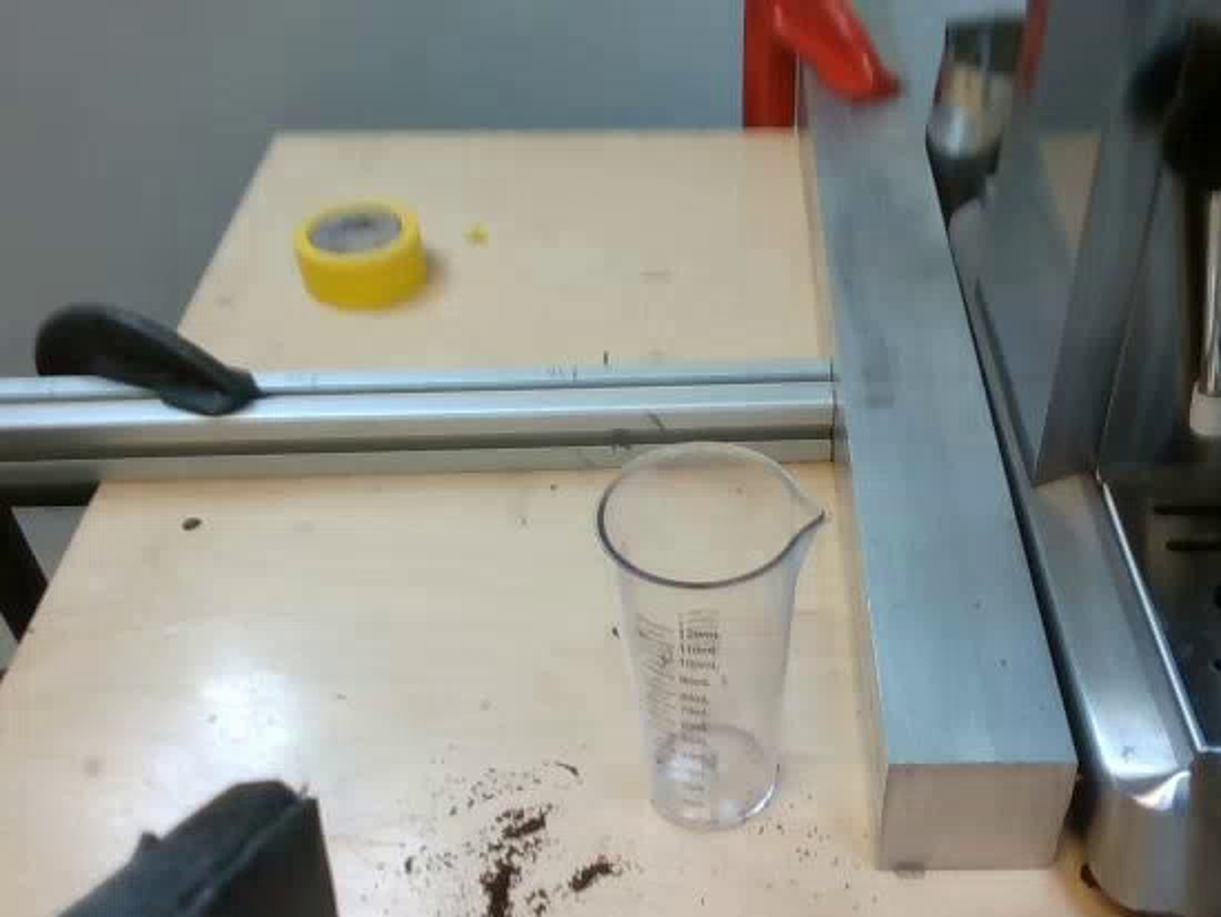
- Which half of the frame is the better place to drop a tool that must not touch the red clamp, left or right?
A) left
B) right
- A
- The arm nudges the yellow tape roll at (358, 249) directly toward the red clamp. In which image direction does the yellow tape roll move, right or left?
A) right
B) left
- A
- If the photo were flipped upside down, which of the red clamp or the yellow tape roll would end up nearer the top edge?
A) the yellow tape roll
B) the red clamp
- A
